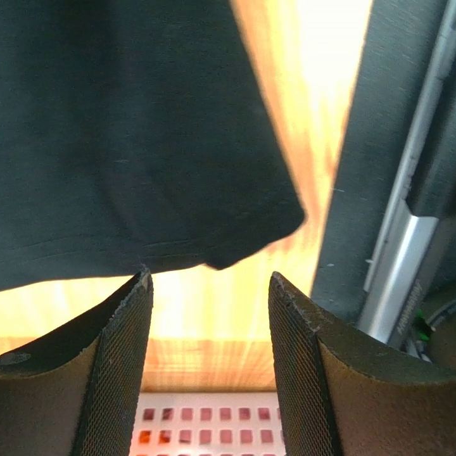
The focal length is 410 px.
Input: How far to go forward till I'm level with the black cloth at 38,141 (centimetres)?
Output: 2.9 cm
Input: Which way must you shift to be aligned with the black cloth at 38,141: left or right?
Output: left
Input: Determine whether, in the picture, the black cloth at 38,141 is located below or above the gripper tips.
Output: above
